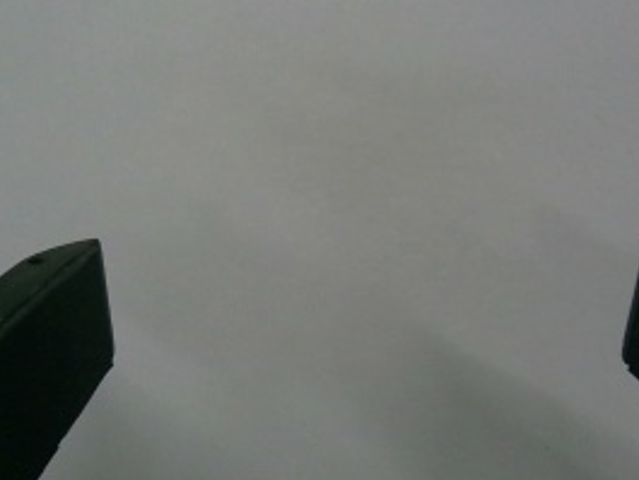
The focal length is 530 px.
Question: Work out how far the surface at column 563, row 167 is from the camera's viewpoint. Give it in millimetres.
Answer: 160 millimetres or so.

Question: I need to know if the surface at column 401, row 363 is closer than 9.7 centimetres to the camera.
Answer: no

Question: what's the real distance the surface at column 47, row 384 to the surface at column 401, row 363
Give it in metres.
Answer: Roughly 0.093 metres.

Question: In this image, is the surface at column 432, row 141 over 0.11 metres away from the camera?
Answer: yes

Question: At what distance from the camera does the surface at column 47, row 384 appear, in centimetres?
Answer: 7.2 centimetres or so.

